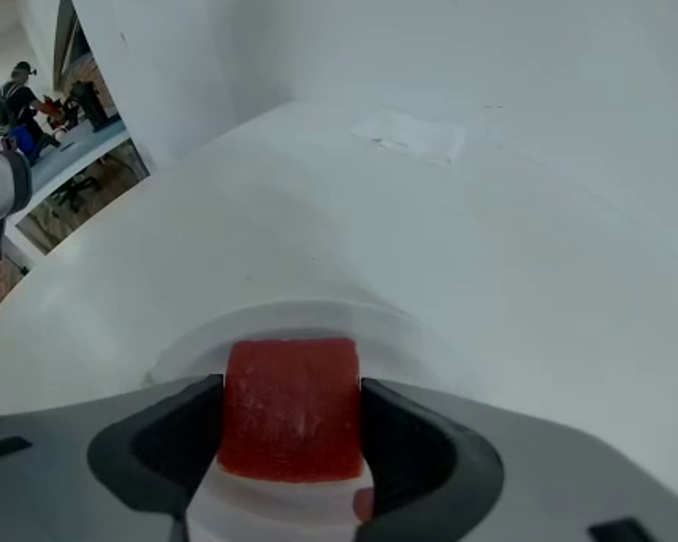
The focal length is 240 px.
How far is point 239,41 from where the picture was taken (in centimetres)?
32.8

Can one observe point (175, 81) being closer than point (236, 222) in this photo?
No

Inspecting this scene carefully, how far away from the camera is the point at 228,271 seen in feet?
0.561

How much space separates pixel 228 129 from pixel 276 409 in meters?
0.655

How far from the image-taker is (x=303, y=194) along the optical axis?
0.732ft

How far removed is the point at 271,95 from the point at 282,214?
372 mm

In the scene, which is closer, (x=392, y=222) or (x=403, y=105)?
(x=392, y=222)

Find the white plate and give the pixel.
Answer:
(403, 320)

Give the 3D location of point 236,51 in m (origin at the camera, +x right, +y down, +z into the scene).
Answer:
(-0.192, -0.451, 0.349)

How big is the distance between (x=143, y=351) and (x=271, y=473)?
0.124m

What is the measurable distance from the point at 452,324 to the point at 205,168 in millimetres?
309

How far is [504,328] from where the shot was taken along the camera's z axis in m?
0.151

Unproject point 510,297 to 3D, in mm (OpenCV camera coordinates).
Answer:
(128, 20, 163)

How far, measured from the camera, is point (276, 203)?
21.6 centimetres

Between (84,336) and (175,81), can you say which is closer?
(84,336)

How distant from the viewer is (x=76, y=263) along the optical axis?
0.165m

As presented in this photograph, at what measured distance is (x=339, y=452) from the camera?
84 mm

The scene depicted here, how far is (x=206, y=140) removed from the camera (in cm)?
48.9
